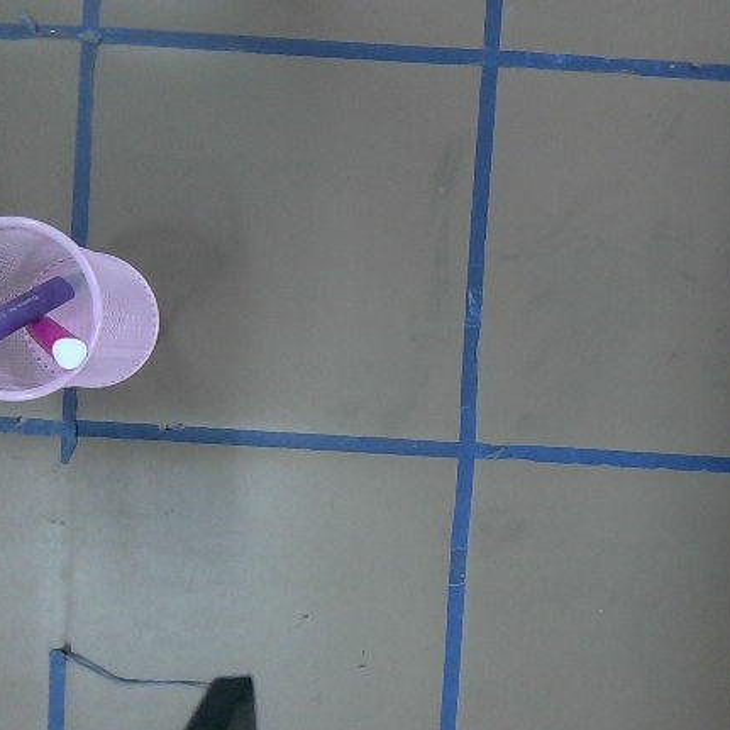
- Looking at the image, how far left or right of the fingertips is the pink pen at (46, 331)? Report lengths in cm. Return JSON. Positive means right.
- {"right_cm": -21.2}
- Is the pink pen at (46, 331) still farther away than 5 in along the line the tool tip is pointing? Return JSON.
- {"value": true}
